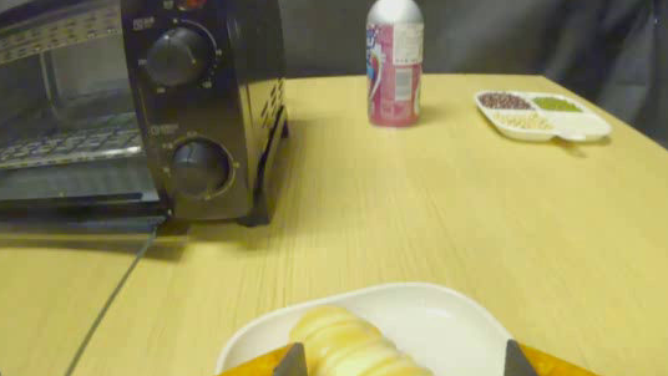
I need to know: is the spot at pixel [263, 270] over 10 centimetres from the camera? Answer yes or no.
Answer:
Yes.
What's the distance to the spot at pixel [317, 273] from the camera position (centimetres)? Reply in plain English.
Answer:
Looking through the camera, the spot at pixel [317, 273] is about 26.1 centimetres away.
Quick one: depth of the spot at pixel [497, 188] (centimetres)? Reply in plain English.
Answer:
The depth of the spot at pixel [497, 188] is 34.1 centimetres.
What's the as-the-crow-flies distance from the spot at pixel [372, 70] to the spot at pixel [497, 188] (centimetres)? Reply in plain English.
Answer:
The spot at pixel [372, 70] and the spot at pixel [497, 188] are 22.6 centimetres apart.
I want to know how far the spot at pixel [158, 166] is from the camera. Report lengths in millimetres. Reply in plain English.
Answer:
From the lens, the spot at pixel [158, 166] is about 262 millimetres away.
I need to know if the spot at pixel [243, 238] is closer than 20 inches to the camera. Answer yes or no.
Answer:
Yes.
